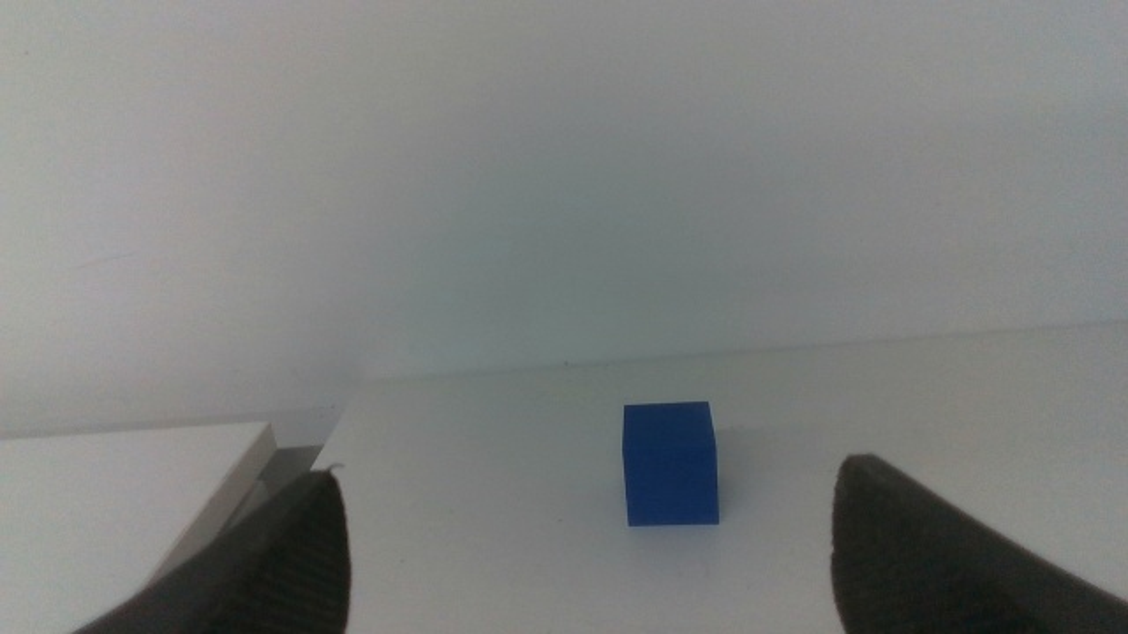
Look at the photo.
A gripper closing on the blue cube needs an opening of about 49 millimetres.
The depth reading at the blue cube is 444 millimetres.
